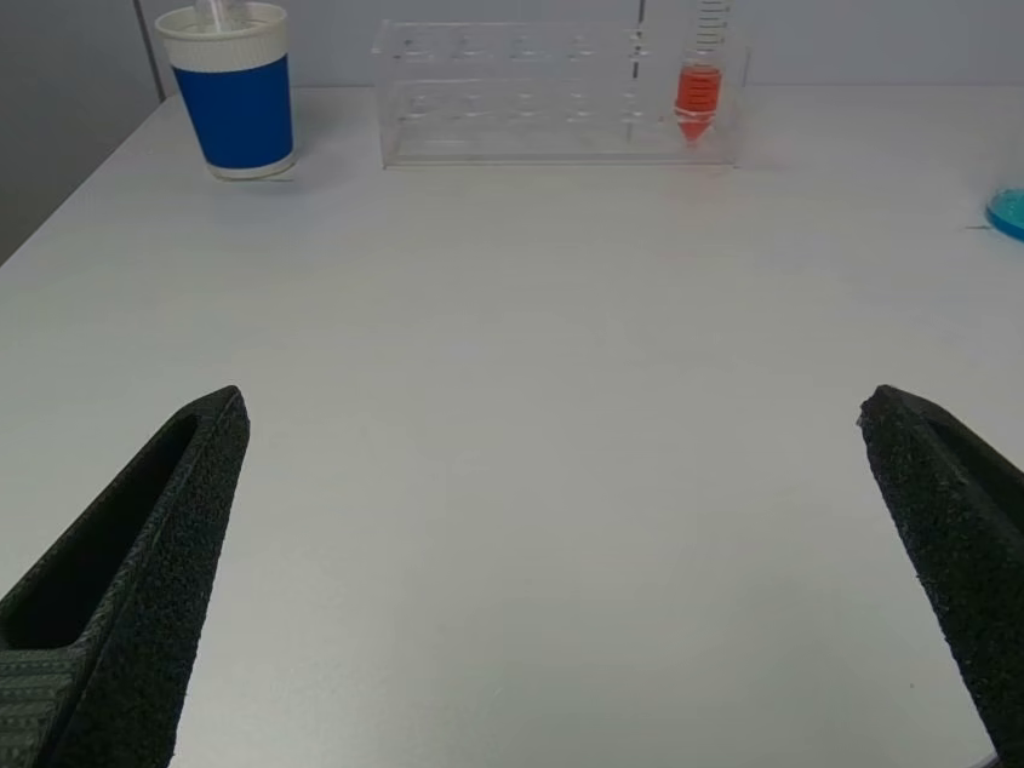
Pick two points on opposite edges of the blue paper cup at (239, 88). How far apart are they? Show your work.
Actual size ≈ 6.7 cm
Edge pixels: (180, 92), (290, 85)
Size in the image = √((290 − 180)² + (92 − 85)²) = 110 px
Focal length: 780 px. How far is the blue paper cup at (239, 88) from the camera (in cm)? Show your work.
Depth = focal length × actual size ÷ size in the image = 780 × 6.7 ÷ 110 = 47.5 cm
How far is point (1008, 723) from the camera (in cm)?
8.3
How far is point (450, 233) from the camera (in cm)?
45.6
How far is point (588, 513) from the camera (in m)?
0.29
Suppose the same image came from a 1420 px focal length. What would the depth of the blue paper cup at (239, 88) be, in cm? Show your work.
Depth = focal length × actual size ÷ size in the image = 1420 × 6.7 ÷ 110 = 86.5 cm
